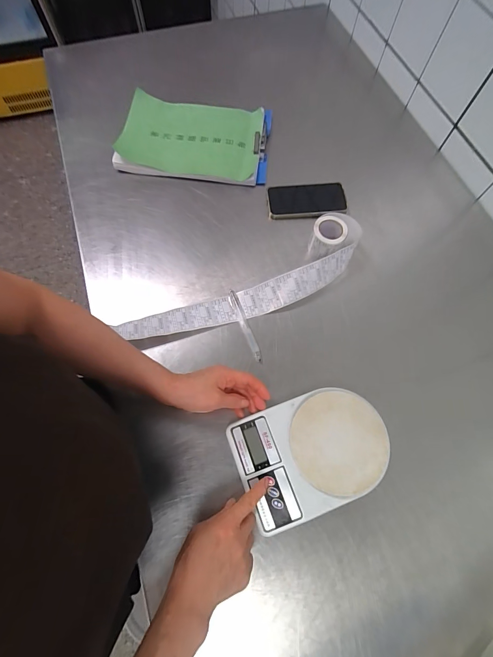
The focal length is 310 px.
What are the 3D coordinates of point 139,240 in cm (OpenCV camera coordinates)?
(-20.2, -16.6, 58.5)

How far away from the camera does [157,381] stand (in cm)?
40.9

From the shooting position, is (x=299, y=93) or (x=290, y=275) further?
(x=299, y=93)

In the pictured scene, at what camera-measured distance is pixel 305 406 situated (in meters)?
0.445

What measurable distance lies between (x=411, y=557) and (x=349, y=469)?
0.156 meters

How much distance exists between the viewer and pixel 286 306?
0.533m

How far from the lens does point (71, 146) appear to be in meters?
0.675

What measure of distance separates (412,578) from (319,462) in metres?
0.203

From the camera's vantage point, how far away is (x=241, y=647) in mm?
387

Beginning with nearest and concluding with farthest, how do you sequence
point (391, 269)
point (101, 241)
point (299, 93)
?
point (101, 241)
point (299, 93)
point (391, 269)

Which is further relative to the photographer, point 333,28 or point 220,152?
point 333,28

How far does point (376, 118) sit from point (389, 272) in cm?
40.2

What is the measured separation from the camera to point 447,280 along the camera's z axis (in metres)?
0.794

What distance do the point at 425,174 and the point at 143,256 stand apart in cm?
70.2

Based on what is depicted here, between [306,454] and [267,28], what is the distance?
116.5cm

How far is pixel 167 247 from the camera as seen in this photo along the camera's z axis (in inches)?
22.84

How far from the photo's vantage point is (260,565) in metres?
0.412

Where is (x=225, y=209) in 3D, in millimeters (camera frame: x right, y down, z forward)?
(-43, -236, 614)

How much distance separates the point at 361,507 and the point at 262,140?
0.714m

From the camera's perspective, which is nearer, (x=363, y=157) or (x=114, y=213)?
(x=114, y=213)

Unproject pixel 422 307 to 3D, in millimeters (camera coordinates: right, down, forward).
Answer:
(494, -58, 869)

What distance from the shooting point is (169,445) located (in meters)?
0.460

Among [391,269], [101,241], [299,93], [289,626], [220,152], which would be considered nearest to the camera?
[289,626]
